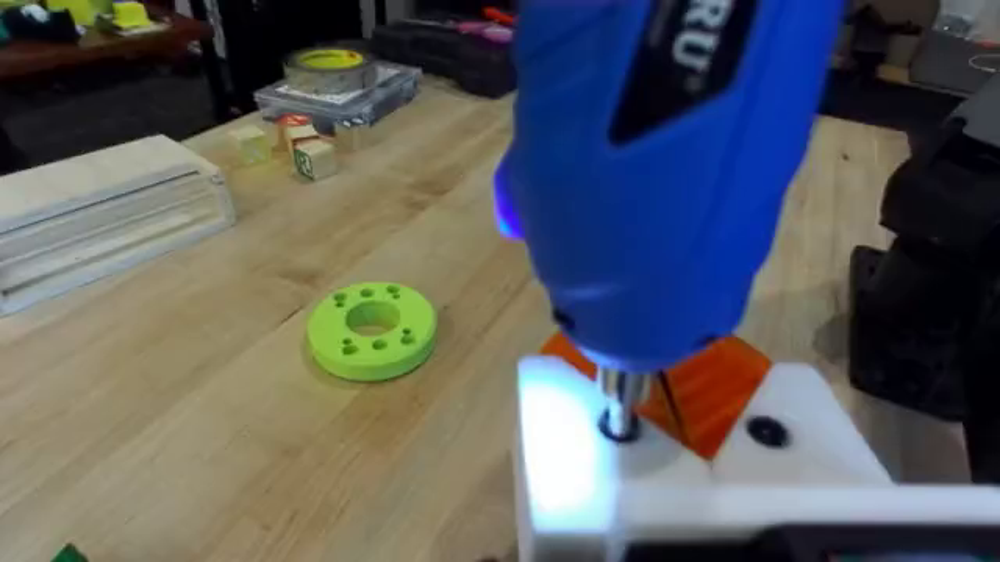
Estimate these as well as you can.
From the lens, the lime-green disc at <372, 322> is about 41.6 centimetres away.
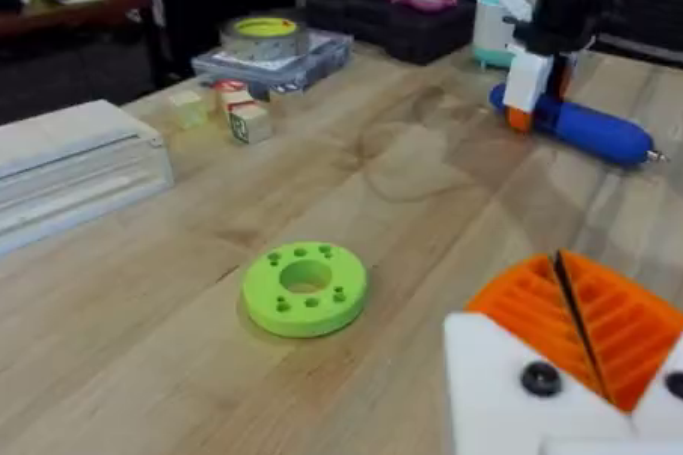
From the lens, the lime-green disc at <303, 283> is about 41.6 centimetres away.
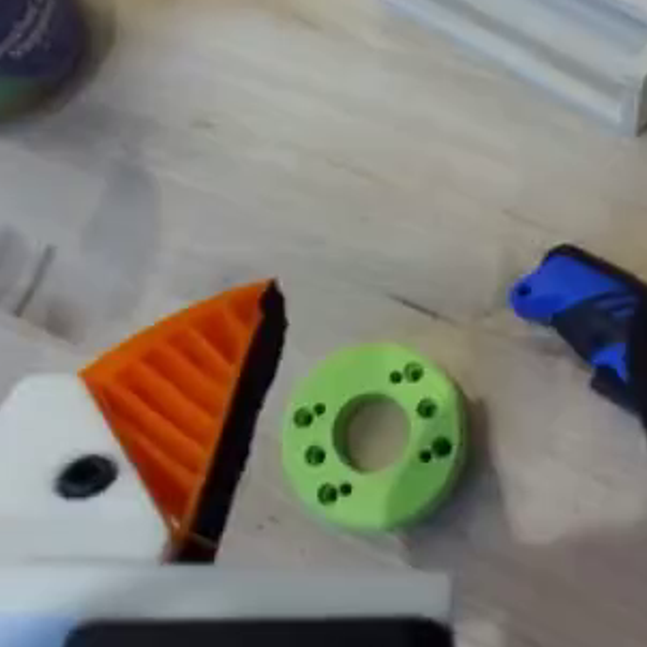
From the lens, the lime-green disc at <382, 498> is about 35.7 centimetres away.
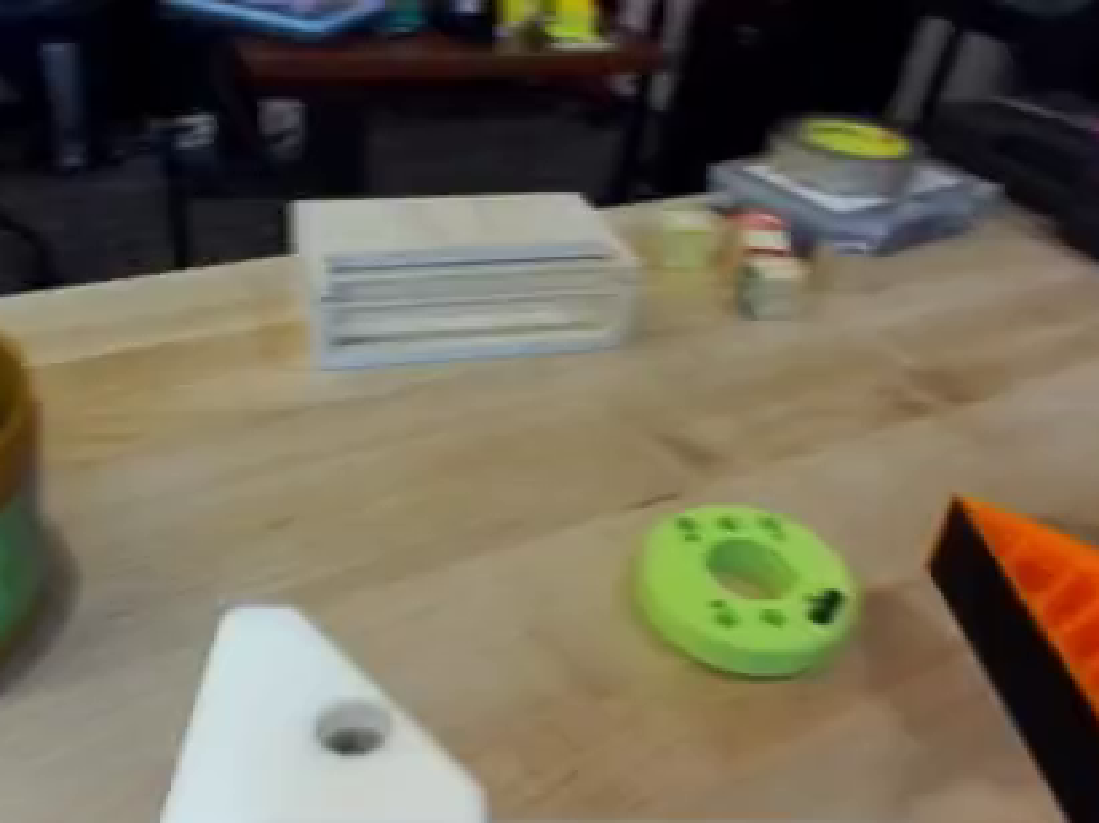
From the lens, the lime-green disc at <744, 583> is about 42.5 centimetres away.
